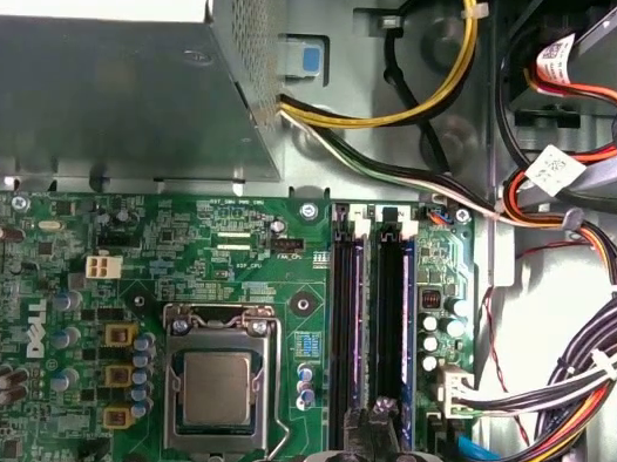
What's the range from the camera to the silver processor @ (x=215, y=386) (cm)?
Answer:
20.6 centimeters or so.
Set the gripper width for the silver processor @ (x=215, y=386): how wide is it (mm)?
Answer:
Probably around 30 millimeters.
